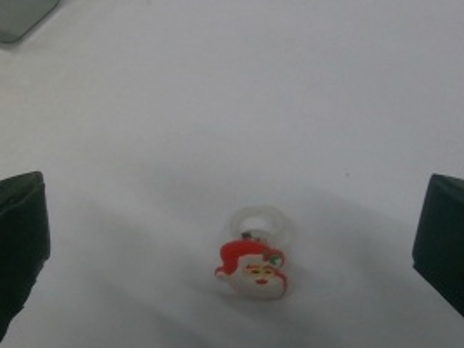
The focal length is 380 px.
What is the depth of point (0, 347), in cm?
12.6
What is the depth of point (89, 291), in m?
0.135
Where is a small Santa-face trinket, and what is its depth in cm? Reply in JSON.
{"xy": [250, 270], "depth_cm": 11.8}
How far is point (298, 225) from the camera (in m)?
0.143
